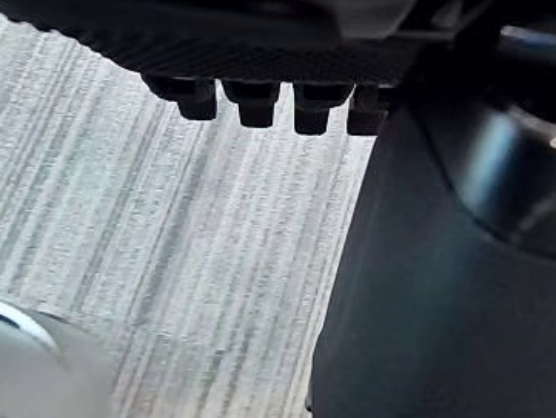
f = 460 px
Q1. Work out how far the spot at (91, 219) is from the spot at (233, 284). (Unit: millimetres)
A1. 183 millimetres

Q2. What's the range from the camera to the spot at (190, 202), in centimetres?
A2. 57.2 centimetres

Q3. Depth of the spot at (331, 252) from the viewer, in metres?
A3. 0.639 metres

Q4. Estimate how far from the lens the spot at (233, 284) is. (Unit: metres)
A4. 0.584 metres

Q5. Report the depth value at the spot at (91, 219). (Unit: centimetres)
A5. 52.9 centimetres

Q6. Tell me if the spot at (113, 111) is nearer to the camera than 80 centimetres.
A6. Yes

